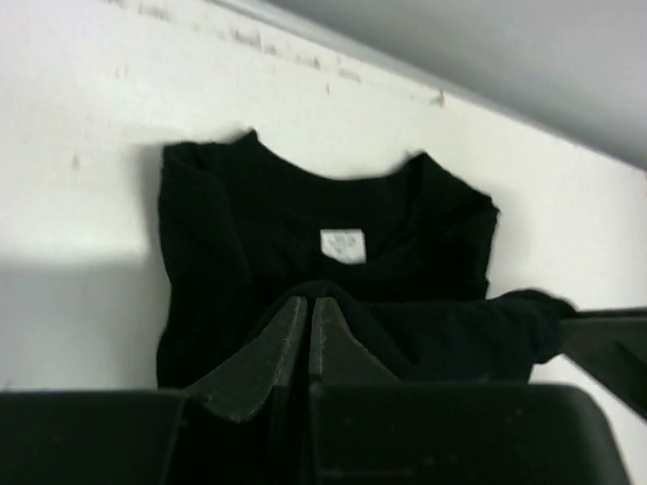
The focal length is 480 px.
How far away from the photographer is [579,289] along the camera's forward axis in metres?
0.458

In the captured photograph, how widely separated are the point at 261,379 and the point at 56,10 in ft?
0.672

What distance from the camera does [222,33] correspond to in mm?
253

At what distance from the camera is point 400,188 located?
0.319m

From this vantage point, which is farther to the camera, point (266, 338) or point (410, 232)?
point (410, 232)

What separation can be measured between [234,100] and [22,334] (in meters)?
0.149

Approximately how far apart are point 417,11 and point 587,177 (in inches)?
10.68

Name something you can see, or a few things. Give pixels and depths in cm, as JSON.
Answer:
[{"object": "small white label", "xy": [344, 244], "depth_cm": 29.0}]

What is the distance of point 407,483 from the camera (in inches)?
1.17

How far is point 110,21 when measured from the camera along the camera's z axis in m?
0.220

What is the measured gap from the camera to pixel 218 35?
0.252 metres

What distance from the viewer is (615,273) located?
51.1 centimetres

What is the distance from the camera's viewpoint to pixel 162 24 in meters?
0.234

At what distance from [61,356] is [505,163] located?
34.9 cm

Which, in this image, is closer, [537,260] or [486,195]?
[486,195]

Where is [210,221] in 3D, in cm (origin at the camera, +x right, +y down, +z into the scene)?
(-5.4, -1.0, 22.7)

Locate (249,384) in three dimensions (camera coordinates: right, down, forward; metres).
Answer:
(-0.013, 0.024, 0.080)

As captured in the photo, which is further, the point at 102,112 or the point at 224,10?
the point at 224,10
